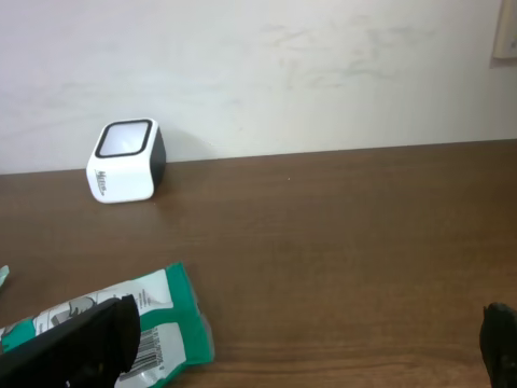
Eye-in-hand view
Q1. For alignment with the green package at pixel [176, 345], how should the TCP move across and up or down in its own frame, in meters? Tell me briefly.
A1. Move 0.099 m left and 0.151 m down.

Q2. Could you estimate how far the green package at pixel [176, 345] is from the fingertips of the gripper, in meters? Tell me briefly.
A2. 0.220 m away.

